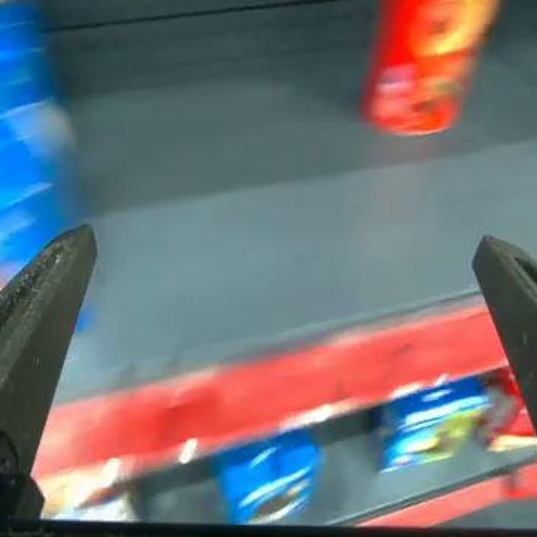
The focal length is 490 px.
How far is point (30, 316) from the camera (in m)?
0.09
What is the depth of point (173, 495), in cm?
56.8
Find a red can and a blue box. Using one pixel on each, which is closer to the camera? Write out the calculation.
Red can: at (430, 29), depth ≈ 32.0 cm
Blue box: at (267, 470), depth ≈ 46.8 cm
Compare the depths: 32.0 < 46.8
Closer to the camera: red can
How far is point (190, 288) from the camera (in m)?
0.27
